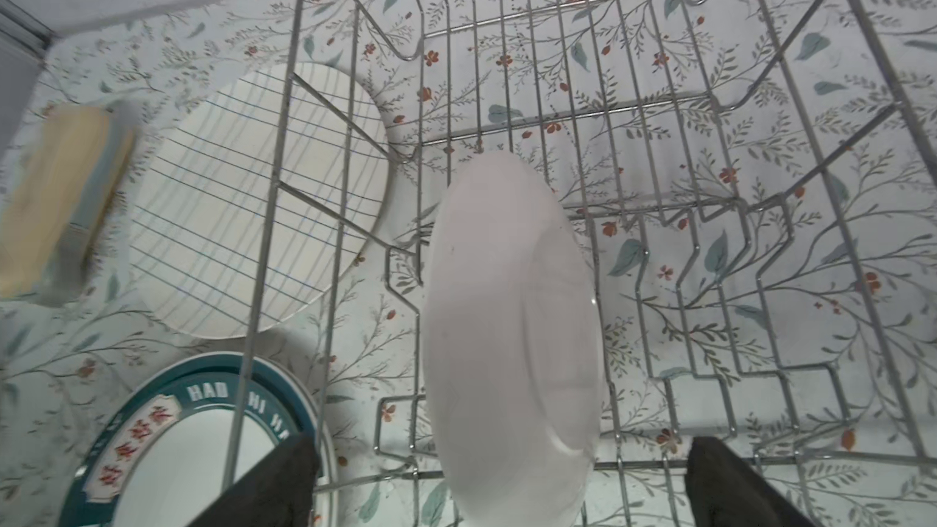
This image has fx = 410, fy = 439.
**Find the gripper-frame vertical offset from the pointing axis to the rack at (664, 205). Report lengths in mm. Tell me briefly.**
It's 36 mm down.

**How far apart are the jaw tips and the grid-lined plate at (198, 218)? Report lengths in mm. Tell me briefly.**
I'd put it at 402 mm.

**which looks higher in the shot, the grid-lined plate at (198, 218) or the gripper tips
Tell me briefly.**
In the shot, the grid-lined plate at (198, 218) appears higher than the gripper tips.

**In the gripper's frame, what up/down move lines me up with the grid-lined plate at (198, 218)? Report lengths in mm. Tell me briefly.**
It's 74 mm down.

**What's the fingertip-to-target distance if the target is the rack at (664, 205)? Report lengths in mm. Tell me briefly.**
The gap is 254 mm.

